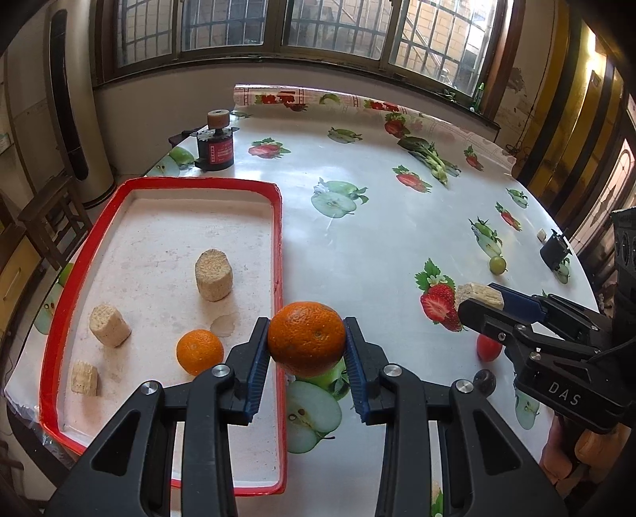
**Question:** camera to the orange at pixel (305, 334) distance pls
Report lengths in cm. Format: JSON
**Answer:** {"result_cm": 9.8}

**Question:** Not the pixel distance, the real one: how far is the shallow red-rimmed tray at pixel (151, 218) from the small green fruit at pixel (497, 264) (cm)? Format: JSON
**Answer:** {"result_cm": 46.1}

**Question:** Determine the physical width of the orange at pixel (305, 334). Report lengths in cm. Format: JSON
**Answer:** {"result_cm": 3.4}

